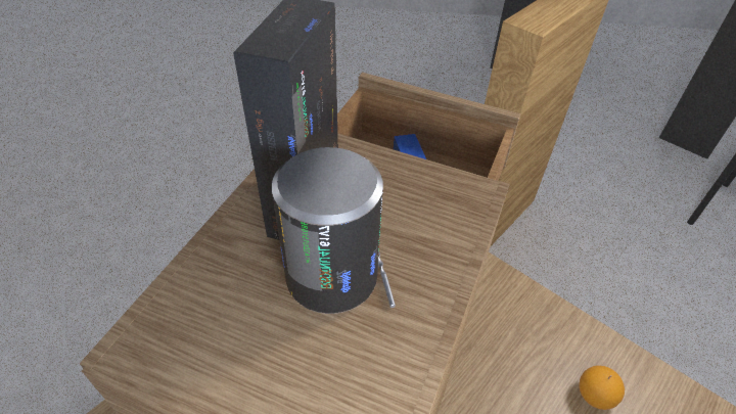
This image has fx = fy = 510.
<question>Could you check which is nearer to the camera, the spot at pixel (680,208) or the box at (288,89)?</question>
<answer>the box at (288,89)</answer>
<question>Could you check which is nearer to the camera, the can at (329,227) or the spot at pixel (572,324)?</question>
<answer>the can at (329,227)</answer>
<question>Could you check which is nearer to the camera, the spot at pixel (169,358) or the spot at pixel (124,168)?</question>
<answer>the spot at pixel (169,358)</answer>
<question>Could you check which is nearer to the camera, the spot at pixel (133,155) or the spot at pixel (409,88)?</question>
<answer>the spot at pixel (409,88)</answer>
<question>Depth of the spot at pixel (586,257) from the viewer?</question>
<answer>~82.0 inches</answer>
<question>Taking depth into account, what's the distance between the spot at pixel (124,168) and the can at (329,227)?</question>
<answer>~92.5 inches</answer>
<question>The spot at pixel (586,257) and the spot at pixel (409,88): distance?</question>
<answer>~67.5 inches</answer>
